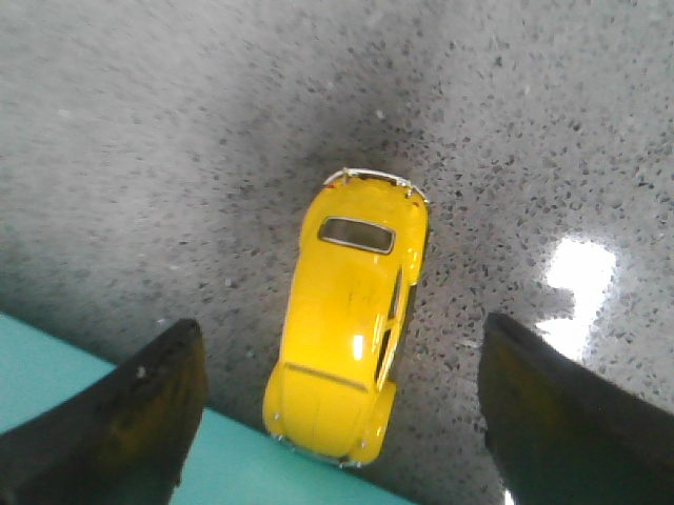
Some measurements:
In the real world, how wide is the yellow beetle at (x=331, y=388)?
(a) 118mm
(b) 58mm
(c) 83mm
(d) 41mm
d
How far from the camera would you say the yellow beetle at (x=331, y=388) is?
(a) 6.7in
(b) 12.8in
a
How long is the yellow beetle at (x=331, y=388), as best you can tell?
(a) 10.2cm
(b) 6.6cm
a
